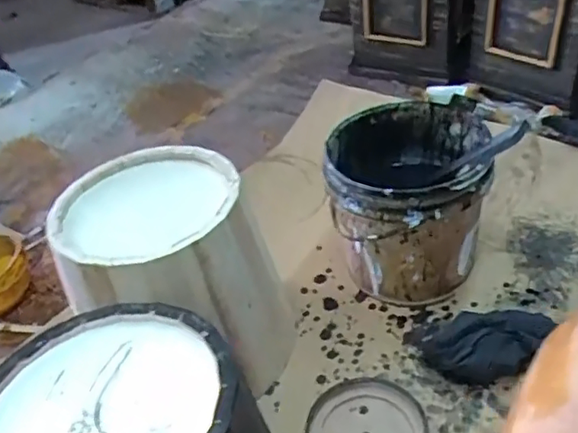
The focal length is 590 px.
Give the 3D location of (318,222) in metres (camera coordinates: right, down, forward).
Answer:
(0.041, 0.009, 0.826)

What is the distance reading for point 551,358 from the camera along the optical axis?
268mm

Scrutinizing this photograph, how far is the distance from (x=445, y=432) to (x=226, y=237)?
27.0cm

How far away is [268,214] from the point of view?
2.817 feet

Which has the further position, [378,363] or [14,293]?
[14,293]

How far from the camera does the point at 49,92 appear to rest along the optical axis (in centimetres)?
125.3

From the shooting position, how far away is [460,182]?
569mm

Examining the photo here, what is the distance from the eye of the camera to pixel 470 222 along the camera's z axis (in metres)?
0.597

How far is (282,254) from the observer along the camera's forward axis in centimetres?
82.5

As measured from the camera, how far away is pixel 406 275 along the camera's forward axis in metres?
0.649

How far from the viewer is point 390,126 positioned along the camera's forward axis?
70.3cm

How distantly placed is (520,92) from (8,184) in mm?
849

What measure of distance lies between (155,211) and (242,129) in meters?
0.528

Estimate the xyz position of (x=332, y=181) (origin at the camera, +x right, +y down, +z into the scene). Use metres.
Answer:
(0.045, -0.037, 0.615)

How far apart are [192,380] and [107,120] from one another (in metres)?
0.827

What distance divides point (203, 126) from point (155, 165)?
1.489 feet

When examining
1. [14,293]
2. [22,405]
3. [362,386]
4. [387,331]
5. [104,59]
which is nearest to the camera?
[22,405]

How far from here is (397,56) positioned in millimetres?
1075

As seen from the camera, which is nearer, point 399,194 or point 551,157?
point 399,194

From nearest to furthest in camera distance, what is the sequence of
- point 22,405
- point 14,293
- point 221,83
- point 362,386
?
1. point 22,405
2. point 362,386
3. point 14,293
4. point 221,83

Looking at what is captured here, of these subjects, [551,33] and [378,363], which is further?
[551,33]

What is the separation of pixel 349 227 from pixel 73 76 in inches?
35.62

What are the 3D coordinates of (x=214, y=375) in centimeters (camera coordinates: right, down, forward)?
(-4.8, 10.3, 38.4)
